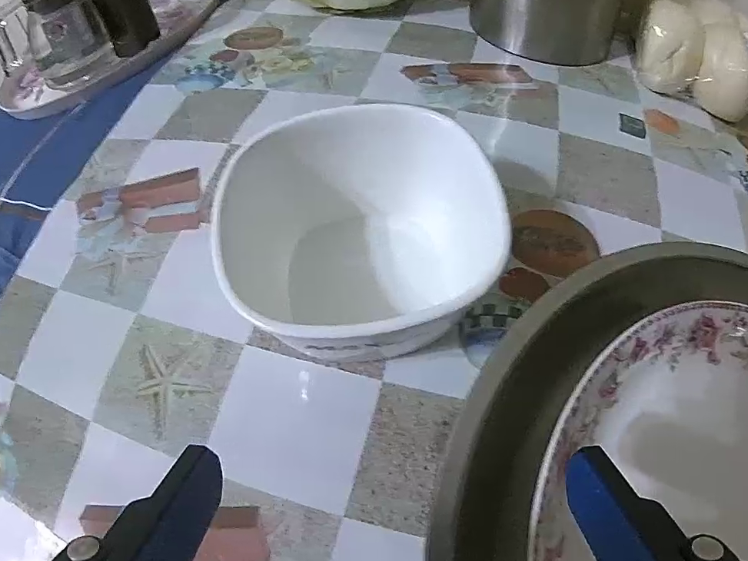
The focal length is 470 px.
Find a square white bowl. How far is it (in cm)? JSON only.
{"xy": [361, 226], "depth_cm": 23.8}
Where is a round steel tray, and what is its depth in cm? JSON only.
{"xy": [493, 410], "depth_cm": 13.9}
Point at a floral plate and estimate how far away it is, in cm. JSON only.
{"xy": [723, 410], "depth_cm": 16.3}
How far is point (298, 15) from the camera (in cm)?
34.9
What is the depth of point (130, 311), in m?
0.222
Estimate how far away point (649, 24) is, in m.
0.257
